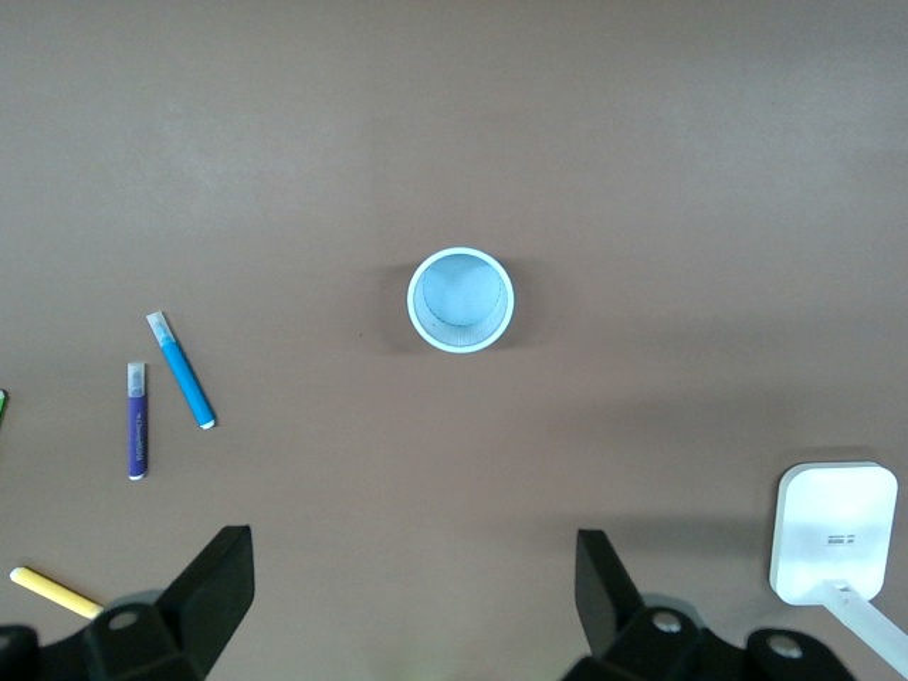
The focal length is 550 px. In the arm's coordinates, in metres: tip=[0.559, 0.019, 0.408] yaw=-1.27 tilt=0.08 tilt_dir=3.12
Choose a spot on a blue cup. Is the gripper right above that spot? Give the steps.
Blue cup: at (460, 298)
Where the gripper would land: (450, 339)
Error right in the picture ≈ 0.008 m
Error up in the picture ≈ 0.029 m
Picture right, in the arm's axes = (cos(yaw), sin(yaw)) = (cos(-1.27), sin(-1.27)) = (0.296, -0.955)
Picture up, in the arm's axes = (-sin(yaw), cos(yaw)) = (0.955, 0.296)
Move = error right × picture right + error up × picture up = 0.008 × (0.296, -0.955) + 0.029 × (0.955, 0.296) = (0.030, 0.001) m
Target = tip + move = (0.559, 0.019) + (0.030, 0.001) = (0.589, 0.020) m
Distance to move = √(0.030² + 0.001²) = 0.030 m
Lined up (within 0.02 m)? 0.030 ≥ 0.02, so no
